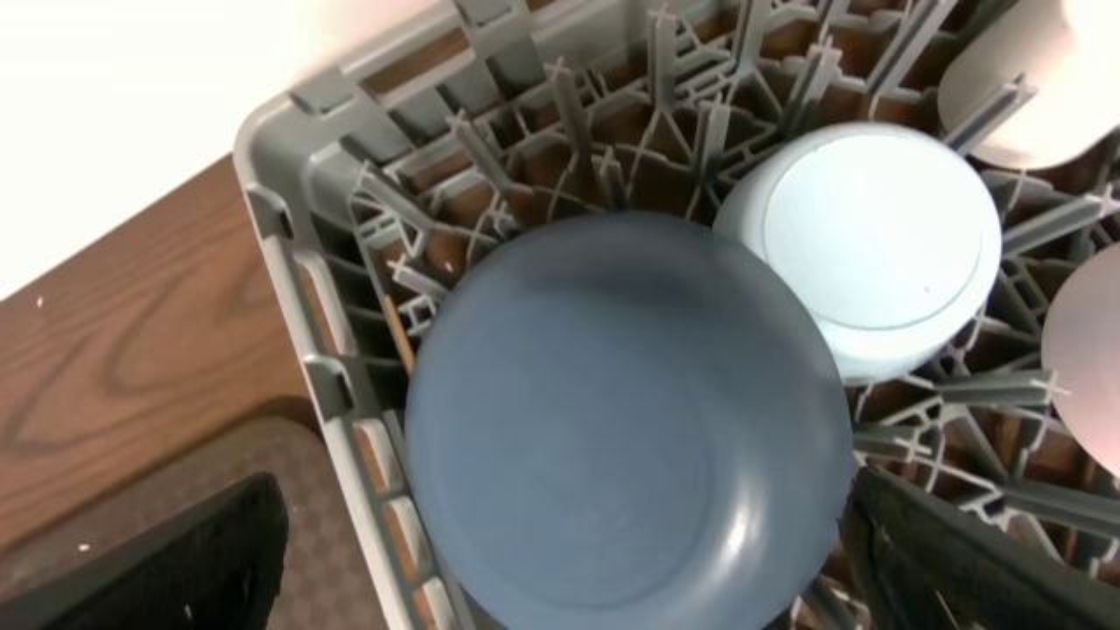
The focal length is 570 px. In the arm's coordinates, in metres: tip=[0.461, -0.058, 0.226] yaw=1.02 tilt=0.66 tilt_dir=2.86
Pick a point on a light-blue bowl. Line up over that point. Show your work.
Light-blue bowl: pixel (868, 237)
Spot straight below the gripper: (619, 470)
Offset right in the picture ≈ 0.099 m
Offset up in the picture ≈ 0.090 m
Picture right, in the arm's axes = (cos(yaw), sin(yaw)) = (cos(1.02), sin(1.02)) = (0.523, 0.852)
Picture up, in the arm's axes = (-sin(yaw), cos(yaw)) = (-0.852, 0.523)
Move = offset right × picture right + offset up × picture up = 0.099 × (0.523, 0.852) + 0.090 × (-0.852, 0.523) = (-0.025, 0.131) m
New position = tip + move = (0.461, -0.058) + (-0.025, 0.131) = (0.436, 0.073) m
Distance to move = √((-0.025)² + 0.131²) = 0.133 m
Lined up before moving (within 0.02 m)? 0.133 ≥ 0.02, so no
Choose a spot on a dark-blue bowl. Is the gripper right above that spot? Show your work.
Dark-blue bowl: pixel (611, 420)
Spot straight below the gripper: (619, 470)
Offset right in the picture ≈ -0.003 m
Offset up in the picture ≈ 0.018 m
Picture right, in the arm's axes = (cos(yaw), sin(yaw)) = (cos(1.02), sin(1.02)) = (0.523, 0.852)
Picture up, in the arm's axes = (-sin(yaw), cos(yaw)) = (-0.852, 0.523)
Move = offset right × picture right + offset up × picture up = -0.003 × (0.523, 0.852) + 0.018 × (-0.852, 0.523) = (-0.017, 0.007) m
New position = tip + move = (0.461, -0.058) + (-0.017, 0.007) = (0.444, -0.051) m
Distance to move = √((-0.017)² + 0.007²) = 0.018 m
Lined up (within 0.02 m)? 0.018 < 0.02, so yes
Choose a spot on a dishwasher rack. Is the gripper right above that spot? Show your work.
Dishwasher rack: pixel (287, 175)
Spot straight below the gripper: (619, 470)
Offset right in the picture ≈ -0.182 m
Offset up in the picture ≈ 0.149 m
Picture right, in the arm's axes = (cos(yaw), sin(yaw)) = (cos(1.02), sin(1.02)) = (0.523, 0.852)
Picture up, in the arm's axes = (-sin(yaw), cos(yaw)) = (-0.852, 0.523)
Move = offset right × picture right + offset up × picture up = -0.182 × (0.523, 0.852) + 0.149 × (-0.852, 0.523) = (-0.222, -0.077) m
New position = tip + move = (0.461, -0.058) + (-0.222, -0.077) = (0.239, -0.135) m
Distance to move = √((-0.222)² + (-0.077)²) = 0.235 m
Lined up (within 0.02 m)? 0.235 ≥ 0.02, so no
